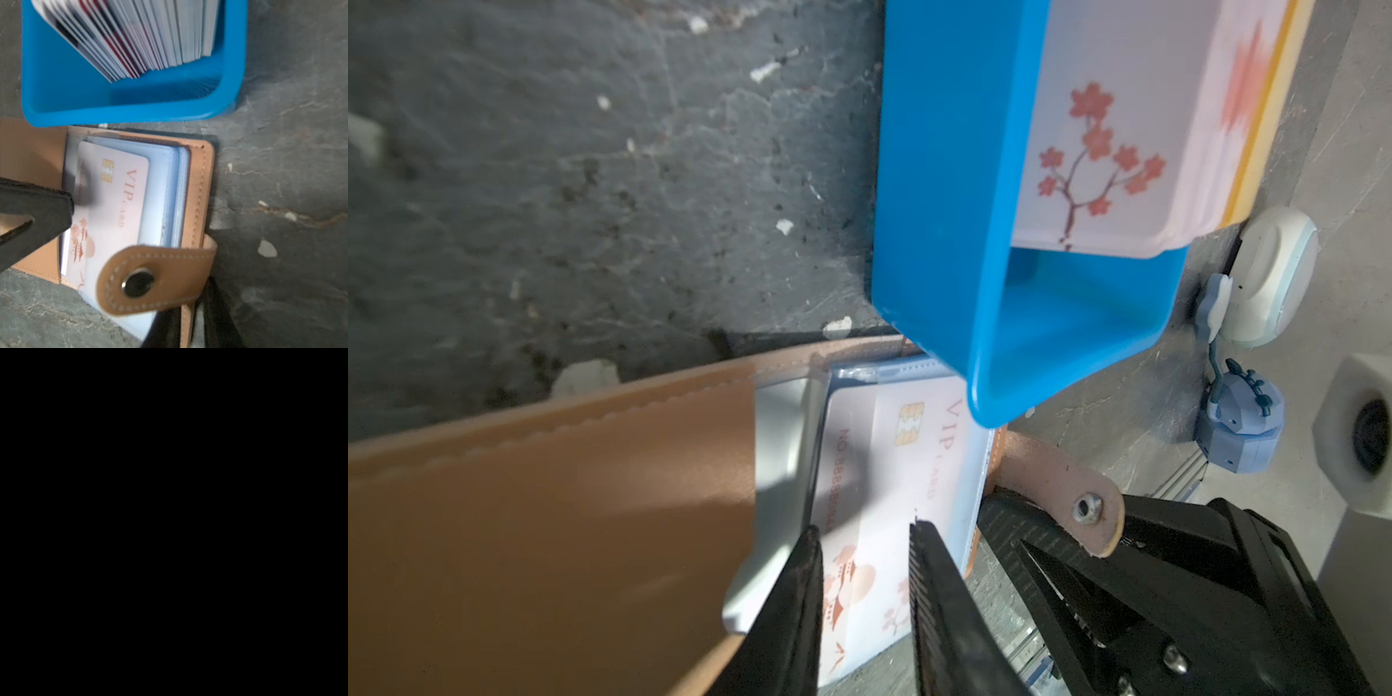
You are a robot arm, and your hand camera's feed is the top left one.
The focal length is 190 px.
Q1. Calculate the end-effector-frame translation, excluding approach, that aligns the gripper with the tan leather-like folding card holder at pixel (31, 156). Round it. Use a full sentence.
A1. You point straight at the tan leather-like folding card holder at pixel (31, 156) after moving 0.11 m to the left and 0.04 m up.

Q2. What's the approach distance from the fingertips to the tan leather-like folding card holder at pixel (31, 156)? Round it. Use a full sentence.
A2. The along-axis distance from the fingertips to the tan leather-like folding card holder at pixel (31, 156) works out to 0.06 m.

